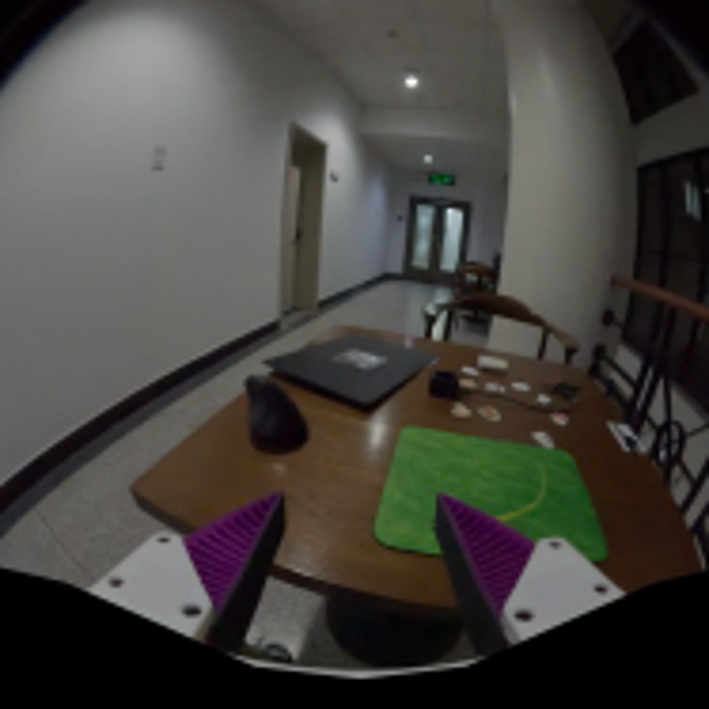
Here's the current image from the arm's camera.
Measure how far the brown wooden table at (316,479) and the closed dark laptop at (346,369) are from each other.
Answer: 27.1cm
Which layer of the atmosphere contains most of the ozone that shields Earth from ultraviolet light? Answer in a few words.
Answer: The stratosphere
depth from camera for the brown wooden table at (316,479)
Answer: 33.8cm
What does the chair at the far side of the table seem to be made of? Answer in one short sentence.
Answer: It seems to be made of wood.
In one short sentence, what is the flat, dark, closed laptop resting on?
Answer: The laptop is resting on the table.
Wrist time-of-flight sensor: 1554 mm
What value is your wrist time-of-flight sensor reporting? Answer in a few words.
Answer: 1554 mm
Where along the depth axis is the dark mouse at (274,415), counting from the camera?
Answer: 37.9cm
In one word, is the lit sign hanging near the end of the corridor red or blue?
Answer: Green
